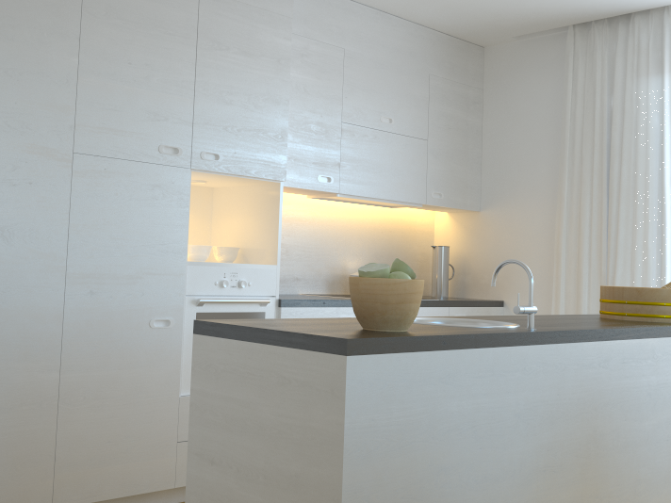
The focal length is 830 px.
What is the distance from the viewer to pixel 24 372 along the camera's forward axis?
325cm

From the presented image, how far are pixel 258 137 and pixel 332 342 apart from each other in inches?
90.2

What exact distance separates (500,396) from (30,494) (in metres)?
1.96

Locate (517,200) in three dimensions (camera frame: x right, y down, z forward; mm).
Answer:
(1206, -344, 5620)

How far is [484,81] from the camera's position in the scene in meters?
5.83

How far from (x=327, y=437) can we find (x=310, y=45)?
3.09 metres

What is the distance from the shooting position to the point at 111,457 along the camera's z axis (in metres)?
3.54

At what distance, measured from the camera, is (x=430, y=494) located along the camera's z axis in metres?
2.18

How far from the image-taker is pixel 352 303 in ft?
7.49

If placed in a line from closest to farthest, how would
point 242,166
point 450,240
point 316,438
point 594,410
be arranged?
point 316,438 < point 594,410 < point 242,166 < point 450,240

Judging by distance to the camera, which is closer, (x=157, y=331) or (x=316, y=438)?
(x=316, y=438)

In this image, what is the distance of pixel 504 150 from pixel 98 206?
123 inches

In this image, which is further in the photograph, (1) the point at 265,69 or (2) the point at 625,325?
(1) the point at 265,69

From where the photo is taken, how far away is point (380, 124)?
199 inches

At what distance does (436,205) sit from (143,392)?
253 cm

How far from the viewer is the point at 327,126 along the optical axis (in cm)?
474

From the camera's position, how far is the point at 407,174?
5.26m

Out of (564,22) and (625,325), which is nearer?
(625,325)

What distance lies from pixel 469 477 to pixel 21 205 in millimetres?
2006

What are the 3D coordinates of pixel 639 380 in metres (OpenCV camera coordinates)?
(1.06, 0.45, 3.02)

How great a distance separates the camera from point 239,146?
4019mm

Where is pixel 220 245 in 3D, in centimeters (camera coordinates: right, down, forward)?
(-64, -3, 457)

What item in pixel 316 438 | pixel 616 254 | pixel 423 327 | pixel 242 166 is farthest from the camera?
pixel 616 254
